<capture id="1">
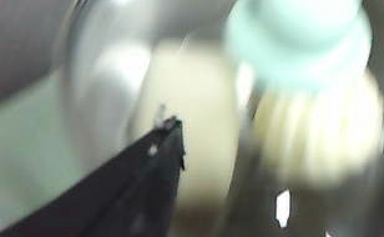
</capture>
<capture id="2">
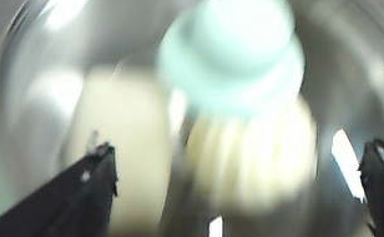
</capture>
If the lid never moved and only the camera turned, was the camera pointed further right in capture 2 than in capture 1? Yes
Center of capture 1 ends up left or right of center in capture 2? Left
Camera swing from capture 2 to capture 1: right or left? Left
